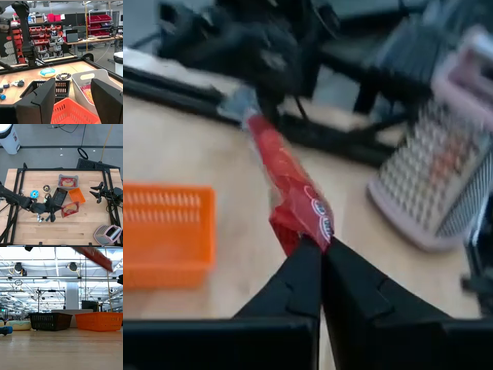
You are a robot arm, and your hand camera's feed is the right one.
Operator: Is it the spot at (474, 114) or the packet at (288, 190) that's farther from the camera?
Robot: I think the spot at (474, 114).
